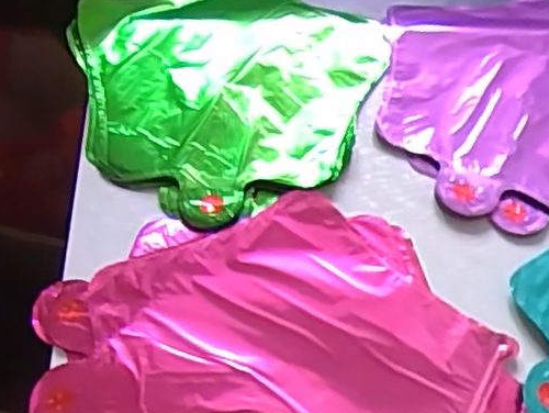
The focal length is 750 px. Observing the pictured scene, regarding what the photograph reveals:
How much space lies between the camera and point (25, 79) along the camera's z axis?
3.662ft

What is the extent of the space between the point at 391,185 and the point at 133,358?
0.706ft

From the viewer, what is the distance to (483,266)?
49.7 centimetres

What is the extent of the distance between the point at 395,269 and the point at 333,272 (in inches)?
1.63

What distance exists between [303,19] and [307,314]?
0.28 metres

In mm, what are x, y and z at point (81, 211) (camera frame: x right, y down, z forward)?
(-131, 3, 507)

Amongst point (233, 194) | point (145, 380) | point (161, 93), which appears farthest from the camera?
point (161, 93)

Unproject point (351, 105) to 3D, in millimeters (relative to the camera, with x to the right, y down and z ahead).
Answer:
(58, -75, 556)

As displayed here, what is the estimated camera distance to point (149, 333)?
1.483ft

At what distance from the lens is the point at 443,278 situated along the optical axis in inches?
19.34

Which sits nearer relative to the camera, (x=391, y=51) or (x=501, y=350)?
(x=501, y=350)

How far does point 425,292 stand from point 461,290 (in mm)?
24

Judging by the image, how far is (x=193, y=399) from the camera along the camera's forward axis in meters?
0.43

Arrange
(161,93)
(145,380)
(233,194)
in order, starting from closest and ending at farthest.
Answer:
(145,380)
(233,194)
(161,93)

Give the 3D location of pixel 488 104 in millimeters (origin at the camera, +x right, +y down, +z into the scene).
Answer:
(165, -79, 573)

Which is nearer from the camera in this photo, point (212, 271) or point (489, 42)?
point (212, 271)

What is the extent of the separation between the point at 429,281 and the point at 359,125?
0.13 metres

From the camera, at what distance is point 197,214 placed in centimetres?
50.2

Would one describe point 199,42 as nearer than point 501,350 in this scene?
No

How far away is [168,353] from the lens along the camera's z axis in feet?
1.47

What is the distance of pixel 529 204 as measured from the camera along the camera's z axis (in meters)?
0.52

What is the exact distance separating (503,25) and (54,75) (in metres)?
0.72

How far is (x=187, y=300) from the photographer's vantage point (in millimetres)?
467
